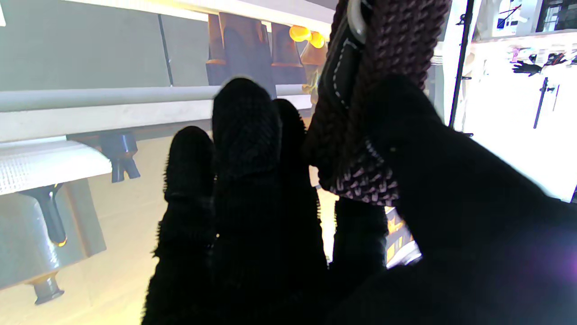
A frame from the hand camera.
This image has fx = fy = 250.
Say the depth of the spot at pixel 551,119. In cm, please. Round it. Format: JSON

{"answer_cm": 286}

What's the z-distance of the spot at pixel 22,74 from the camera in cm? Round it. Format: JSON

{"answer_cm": 23}

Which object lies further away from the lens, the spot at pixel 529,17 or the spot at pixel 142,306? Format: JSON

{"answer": "spot at pixel 529,17"}

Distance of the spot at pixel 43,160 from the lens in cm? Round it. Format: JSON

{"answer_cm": 24}

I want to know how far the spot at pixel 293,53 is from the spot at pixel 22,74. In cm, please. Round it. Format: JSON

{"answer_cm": 37}

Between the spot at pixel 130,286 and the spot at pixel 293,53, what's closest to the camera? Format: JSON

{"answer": "spot at pixel 130,286"}

